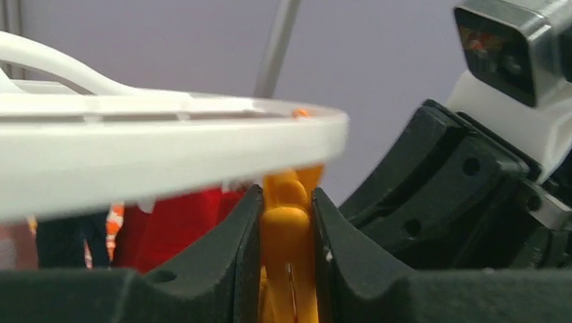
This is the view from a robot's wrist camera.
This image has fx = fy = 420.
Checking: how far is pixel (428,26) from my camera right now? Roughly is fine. 62 cm
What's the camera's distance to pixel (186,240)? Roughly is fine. 44 cm
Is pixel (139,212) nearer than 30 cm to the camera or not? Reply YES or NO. NO
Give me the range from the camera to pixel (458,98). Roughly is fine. 20 cm
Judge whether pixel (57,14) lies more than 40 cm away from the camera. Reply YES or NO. YES
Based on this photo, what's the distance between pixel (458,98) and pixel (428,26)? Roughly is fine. 48 cm
